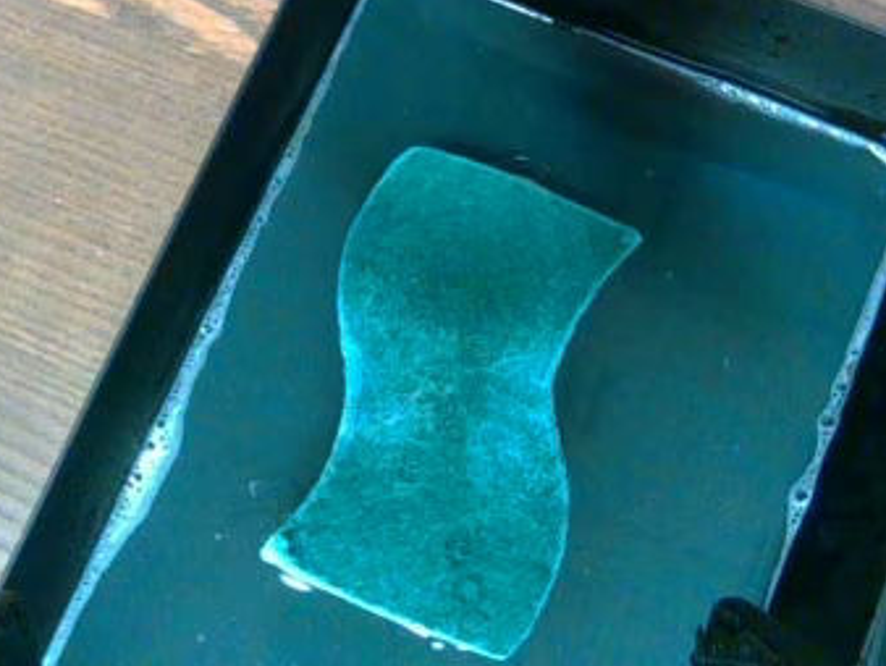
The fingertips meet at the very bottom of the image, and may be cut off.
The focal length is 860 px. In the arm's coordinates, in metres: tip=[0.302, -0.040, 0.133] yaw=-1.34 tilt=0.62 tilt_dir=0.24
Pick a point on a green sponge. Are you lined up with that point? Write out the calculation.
Green sponge: pixel (423, 533)
Going straight down, the gripper lands at: (366, 557)
Gap right in the image ≈ 0.014 m
Gap up in the image ≈ 0.006 m
Image right, in the arm's axes = (cos(yaw), sin(yaw)) = (cos(-1.34), sin(-1.34)) = (0.229, -0.973)
Image up, in the arm's axes = (-sin(yaw), cos(yaw)) = (0.973, 0.229)
Move = gap right × image right + gap up × image up = 0.014 × (0.229, -0.973) + 0.006 × (0.973, 0.229) = (0.009, -0.012) m
New position = tip + move = (0.302, -0.040) + (0.009, -0.012) = (0.311, -0.052) m
Distance to move = √(0.009² + (-0.012)²) = 0.015 m
Lined up (within 0.02 m)? 0.015 < 0.02, so yes
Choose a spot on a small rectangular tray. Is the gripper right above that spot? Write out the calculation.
Small rectangular tray: pixel (808, 156)
Going straight down, the gripper lands at: (366, 557)
Gap right in the image ≈ 0.124 m
Gap up in the image ≈ 0.111 m
Image right, in the arm's axes = (cos(yaw), sin(yaw)) = (cos(-1.34), sin(-1.34)) = (0.229, -0.973)
Image up, in the arm's axes = (-sin(yaw), cos(yaw)) = (0.973, 0.229)
Move = gap right × image right + gap up × image up = 0.124 × (0.229, -0.973) + 0.111 × (0.973, 0.229) = (0.136, -0.095) m
New position = tip + move = (0.302, -0.040) + (0.136, -0.095) = (0.438, -0.135) m
Distance to move = √(0.136² + (-0.095)²) = 0.166 m
Lined up (within 0.02 m)? 0.166 ≥ 0.02, so no
